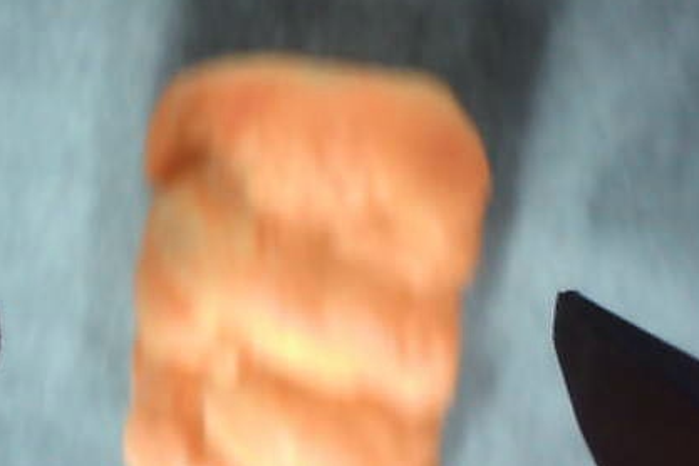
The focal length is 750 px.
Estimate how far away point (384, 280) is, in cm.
11.3
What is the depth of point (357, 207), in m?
0.112
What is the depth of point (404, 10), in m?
0.137
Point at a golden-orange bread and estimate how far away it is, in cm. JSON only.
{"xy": [364, 155], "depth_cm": 11.2}
